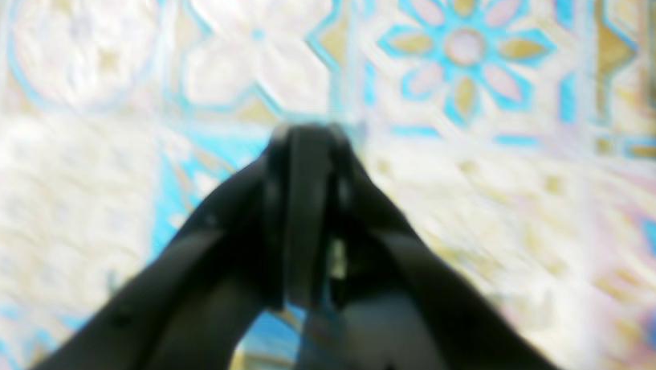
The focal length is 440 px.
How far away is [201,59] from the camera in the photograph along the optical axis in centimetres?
19.8

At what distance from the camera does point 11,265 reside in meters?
0.197

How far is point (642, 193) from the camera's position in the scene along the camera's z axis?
174mm

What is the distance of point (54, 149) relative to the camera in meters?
0.202

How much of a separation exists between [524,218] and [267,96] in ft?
0.392

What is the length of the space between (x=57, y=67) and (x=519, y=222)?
0.222 meters

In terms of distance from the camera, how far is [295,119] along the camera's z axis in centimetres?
19.2

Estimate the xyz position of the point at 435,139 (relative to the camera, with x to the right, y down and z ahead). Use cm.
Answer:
(4.5, -1.9, 18.6)

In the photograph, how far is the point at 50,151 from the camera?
20.2 centimetres

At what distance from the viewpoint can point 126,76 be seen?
20.1 cm

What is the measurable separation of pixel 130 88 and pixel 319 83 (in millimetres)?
90

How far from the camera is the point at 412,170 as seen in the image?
0.186 metres

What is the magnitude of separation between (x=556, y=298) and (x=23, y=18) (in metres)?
0.274

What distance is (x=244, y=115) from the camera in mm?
194

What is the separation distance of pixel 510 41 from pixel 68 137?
0.204m

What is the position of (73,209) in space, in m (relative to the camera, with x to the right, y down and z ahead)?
(-0.119, 0.011, 0.198)

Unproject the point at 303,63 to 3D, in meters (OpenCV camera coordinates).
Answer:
(-0.011, -0.054, 0.193)

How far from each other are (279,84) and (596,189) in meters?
0.137
